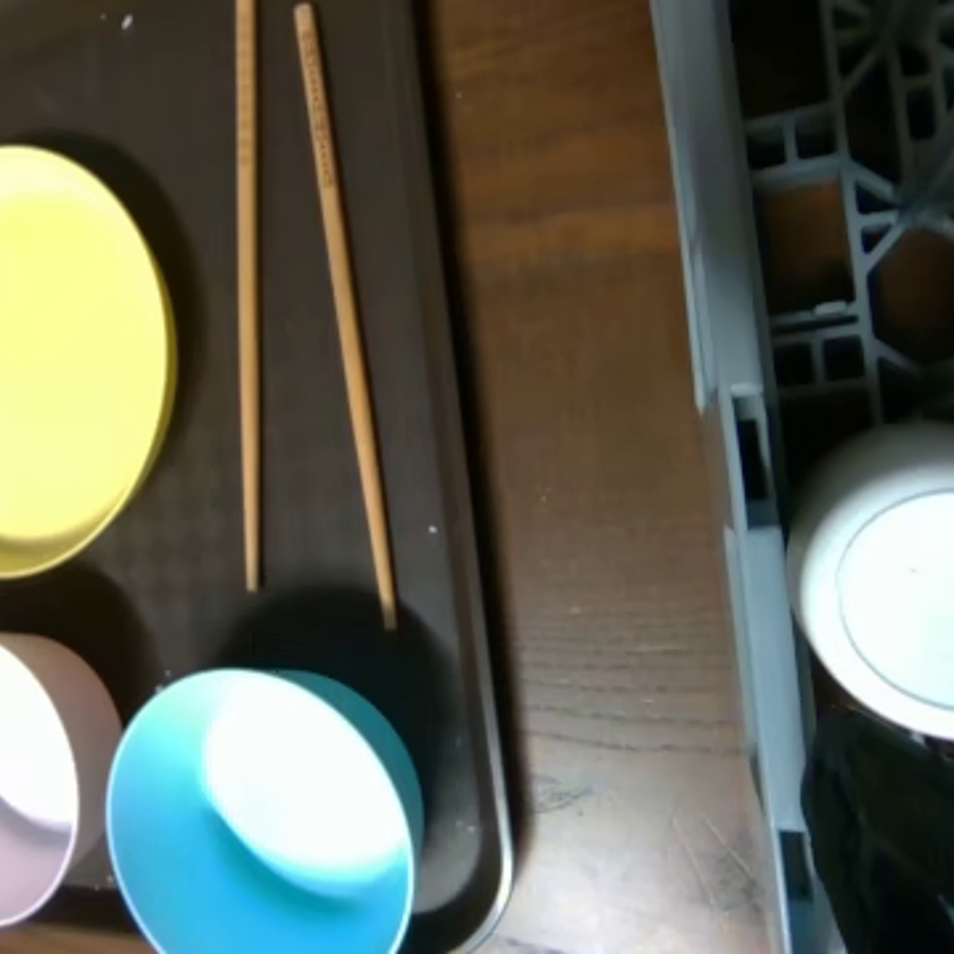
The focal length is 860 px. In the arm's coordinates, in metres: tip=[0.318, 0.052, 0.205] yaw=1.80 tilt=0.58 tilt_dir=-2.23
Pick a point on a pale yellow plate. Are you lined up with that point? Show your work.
Pale yellow plate: pixel (9, 329)
Spot straight below the gripper: (607, 585)
Error right in the picture: about -0.259 m
Error up in the picture: about 0.103 m
Picture right, in the arm's axes = (cos(yaw), sin(yaw)) = (cos(1.80), sin(1.80)) = (-0.227, 0.974)
Picture up, in the arm's axes = (-sin(yaw), cos(yaw)) = (-0.974, -0.227)
Move = error right * picture right + error up * picture up = -0.259 * (-0.227, 0.974) + 0.103 * (-0.974, -0.227) = (-0.042, -0.276) m
Target = tip + move = (0.318, 0.052) + (-0.042, -0.276) = (0.276, -0.224) m
Length of the move = sqrt((-0.042)^2 + (-0.276)^2) = 0.279 m
Lined up (within 0.02 m)? 0.279 >= 0.02, so no
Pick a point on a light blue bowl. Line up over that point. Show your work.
Light blue bowl: pixel (261, 796)
Spot straight below the gripper: (607, 585)
Error right in the picture: about -0.134 m
Error up in the picture: about -0.091 m
Picture right, in the arm's axes = (cos(yaw), sin(yaw)) = (cos(1.80), sin(1.80)) = (-0.227, 0.974)
Picture up, in the arm's axes = (-sin(yaw), cos(yaw)) = (-0.974, -0.227)
Move = error right * picture right + error up * picture up = -0.134 * (-0.227, 0.974) + (-0.091) * (-0.974, -0.227) = (0.119, -0.110) m
Target = tip + move = (0.318, 0.052) + (0.119, -0.110) = (0.437, -0.058) m
Length of the move = sqrt(0.119^2 + (-0.110)^2) = 0.162 m
Lined up to begin with (within 0.02 m)? 0.162 >= 0.02, so no
